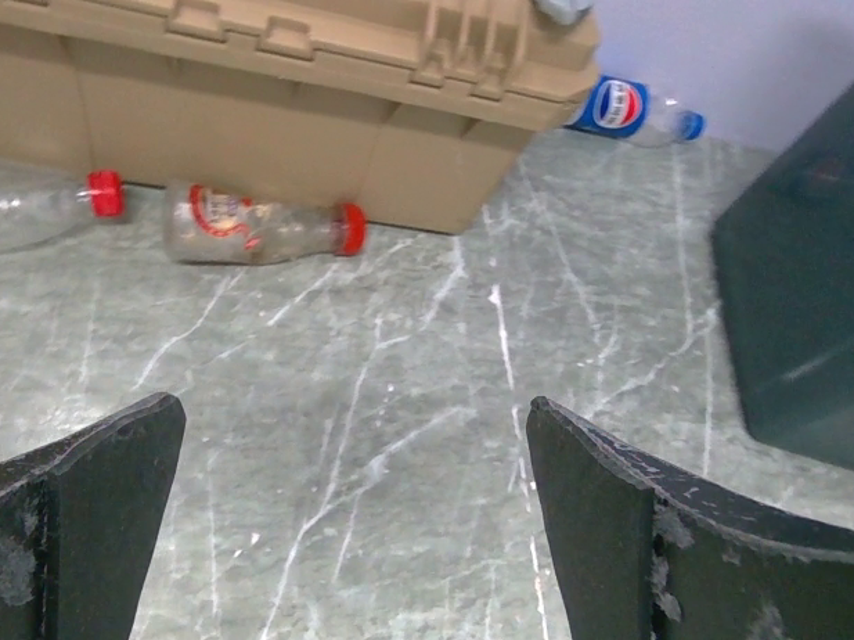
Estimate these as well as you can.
**If the gripper moved left, as seen from its wrist camera, would that carry it toward the red cap at <104, 180>?**
yes

**If the camera pans steadily, which direction, left or right, makes the red cap at <104, 180> drop out of view soonest?**
right

